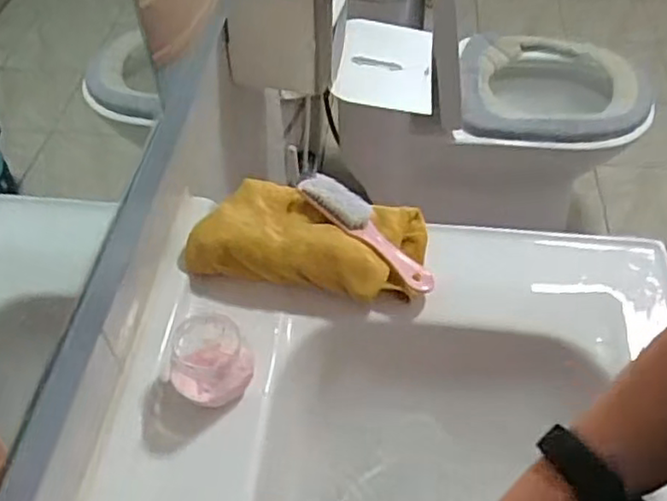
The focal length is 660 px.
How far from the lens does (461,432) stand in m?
0.61

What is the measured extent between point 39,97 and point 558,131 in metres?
1.38

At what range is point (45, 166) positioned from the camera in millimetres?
1619

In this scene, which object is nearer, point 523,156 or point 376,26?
point 376,26

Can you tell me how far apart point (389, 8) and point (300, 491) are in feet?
2.71

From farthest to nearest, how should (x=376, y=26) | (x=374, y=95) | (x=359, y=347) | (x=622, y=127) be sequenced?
(x=622, y=127)
(x=376, y=26)
(x=374, y=95)
(x=359, y=347)

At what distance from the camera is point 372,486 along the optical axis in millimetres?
614

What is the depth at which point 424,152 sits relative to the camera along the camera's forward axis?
133.4cm

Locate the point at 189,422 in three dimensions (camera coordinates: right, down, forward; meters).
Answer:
(-0.117, 0.139, 0.535)

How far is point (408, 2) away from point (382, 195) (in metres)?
0.43

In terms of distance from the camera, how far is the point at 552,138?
133.2cm

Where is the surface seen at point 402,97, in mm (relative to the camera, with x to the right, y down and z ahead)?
(88, -195, 840)

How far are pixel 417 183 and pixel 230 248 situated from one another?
871 millimetres

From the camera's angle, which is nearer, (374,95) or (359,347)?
(359,347)

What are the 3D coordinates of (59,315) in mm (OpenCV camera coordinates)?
(-255, 61, 615)

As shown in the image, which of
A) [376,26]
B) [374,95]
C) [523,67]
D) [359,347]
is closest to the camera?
[359,347]

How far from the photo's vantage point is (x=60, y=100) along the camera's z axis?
1.82 metres

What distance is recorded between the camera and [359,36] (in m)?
0.90

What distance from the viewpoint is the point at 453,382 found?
2.007 feet

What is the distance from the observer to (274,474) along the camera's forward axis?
60.2cm

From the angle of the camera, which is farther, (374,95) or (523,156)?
(523,156)

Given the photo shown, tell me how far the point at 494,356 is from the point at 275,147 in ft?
3.32

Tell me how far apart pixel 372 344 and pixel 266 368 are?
100 millimetres
